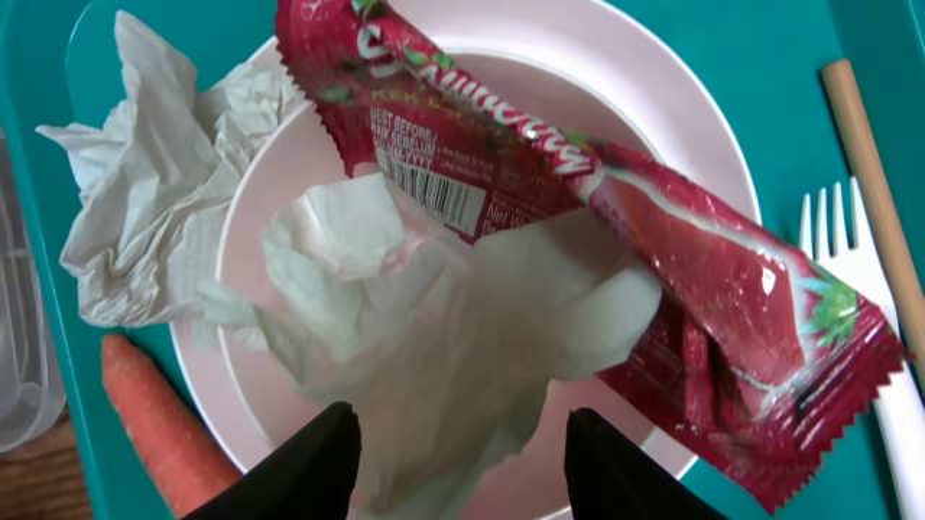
> Which way and how far, horizontally and vertically, to line the fingers up with the carrot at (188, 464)?
Depth aside, aligning with the carrot needs a move of 9.0cm left and 5.6cm down.
> How far apart are the jaw tips and the white fork?
The distance from the fingertips to the white fork is 14.3cm.
> Advance the TCP 20cm along its approach direction: would it remain short of the pink plate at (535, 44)?
Nope.
